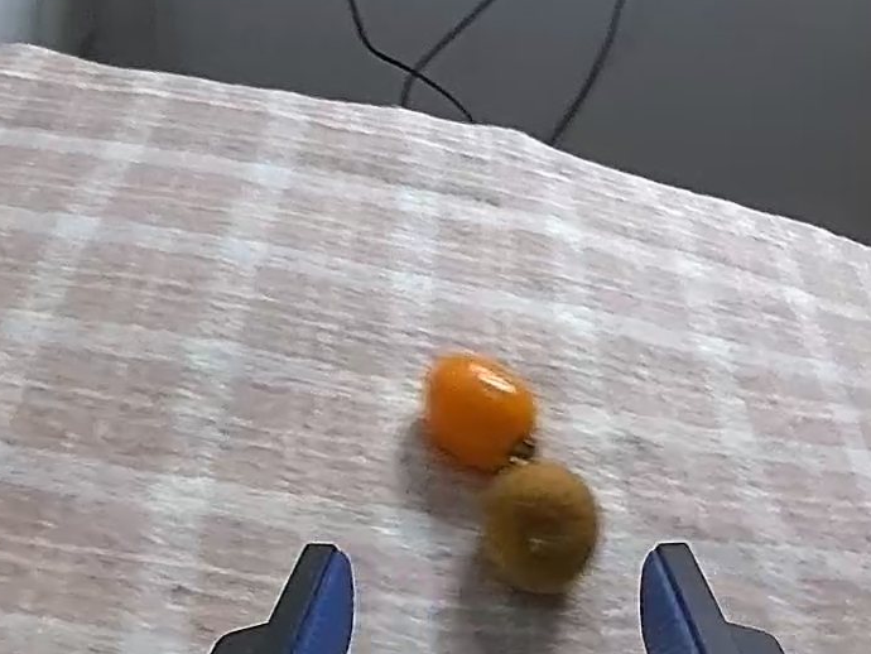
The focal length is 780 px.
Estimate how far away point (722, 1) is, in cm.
51.4
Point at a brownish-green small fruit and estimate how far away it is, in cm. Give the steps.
Location: (537, 506)
Edge pixels: (540, 461), (540, 594)
Apparent size = 594 - 461 = 133 px
Real size ≈ 2.8 cm
Depth = focal length × real size / apparent size = 780 × 2.8 / 133 = 16.4 cm
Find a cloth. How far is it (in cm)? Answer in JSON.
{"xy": [10, 416], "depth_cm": 14.8}
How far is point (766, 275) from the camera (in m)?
0.284
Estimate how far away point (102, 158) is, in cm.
21.1
